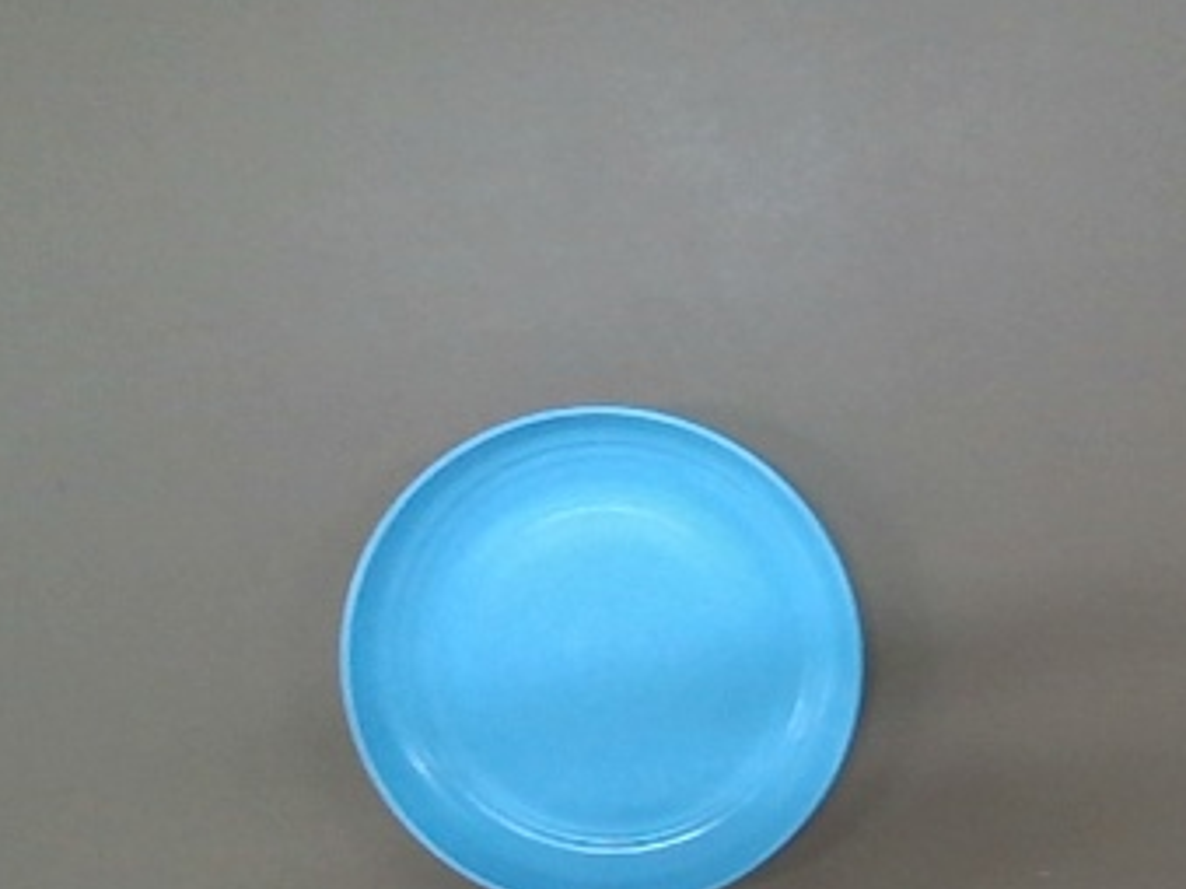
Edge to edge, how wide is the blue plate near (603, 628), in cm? 19.7 centimeters
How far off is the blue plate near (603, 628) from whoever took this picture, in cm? 53.2 centimeters
